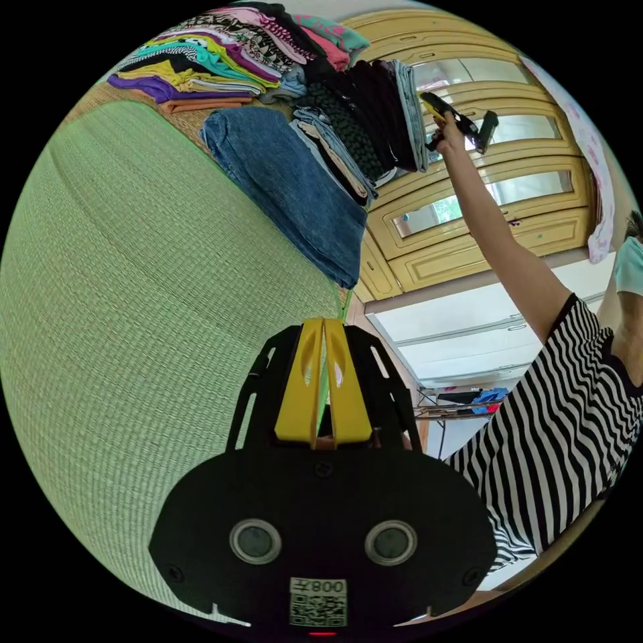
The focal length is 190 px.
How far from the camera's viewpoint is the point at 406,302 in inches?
87.74

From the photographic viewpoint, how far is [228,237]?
34.5 centimetres

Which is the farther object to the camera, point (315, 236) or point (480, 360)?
point (480, 360)

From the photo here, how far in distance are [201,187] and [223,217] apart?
9.5 centimetres

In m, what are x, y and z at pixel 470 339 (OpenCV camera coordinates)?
(2.218, 0.164, 2.380)

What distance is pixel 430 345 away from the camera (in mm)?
2759

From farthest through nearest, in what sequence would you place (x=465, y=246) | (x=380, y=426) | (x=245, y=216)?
(x=465, y=246), (x=245, y=216), (x=380, y=426)

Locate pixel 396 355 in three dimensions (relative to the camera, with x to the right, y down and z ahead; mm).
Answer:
(1280, 494, 3249)

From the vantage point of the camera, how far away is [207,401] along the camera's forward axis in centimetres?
27.8

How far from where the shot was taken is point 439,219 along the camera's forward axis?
143.2 cm

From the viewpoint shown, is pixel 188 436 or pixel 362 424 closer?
pixel 362 424

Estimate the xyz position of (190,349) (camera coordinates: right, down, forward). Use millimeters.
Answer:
(-229, 35, 273)

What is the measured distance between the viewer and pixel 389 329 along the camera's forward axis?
2726 mm

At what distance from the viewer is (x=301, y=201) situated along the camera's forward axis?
1.576ft

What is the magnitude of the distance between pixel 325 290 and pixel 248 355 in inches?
11.72

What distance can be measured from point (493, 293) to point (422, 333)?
119.5 centimetres

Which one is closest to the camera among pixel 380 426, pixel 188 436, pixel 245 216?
pixel 380 426

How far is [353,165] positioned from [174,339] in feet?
3.36

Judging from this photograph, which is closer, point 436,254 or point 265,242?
point 265,242

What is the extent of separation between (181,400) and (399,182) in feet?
6.19

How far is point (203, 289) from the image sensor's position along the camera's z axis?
30.3 cm

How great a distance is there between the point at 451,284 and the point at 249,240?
227.5cm

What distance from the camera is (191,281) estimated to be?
0.28 m
